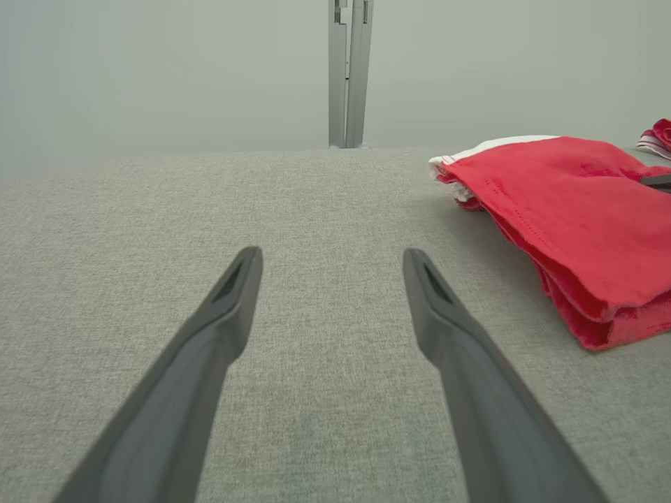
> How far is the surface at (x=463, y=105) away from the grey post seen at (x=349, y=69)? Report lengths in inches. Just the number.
10.0
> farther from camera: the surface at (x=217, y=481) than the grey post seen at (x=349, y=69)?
no
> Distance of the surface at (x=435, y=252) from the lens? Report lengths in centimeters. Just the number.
24.3
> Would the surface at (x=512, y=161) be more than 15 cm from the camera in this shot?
yes
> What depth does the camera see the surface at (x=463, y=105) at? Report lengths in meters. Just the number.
0.704
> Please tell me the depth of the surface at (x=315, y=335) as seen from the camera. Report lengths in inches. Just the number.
7.5
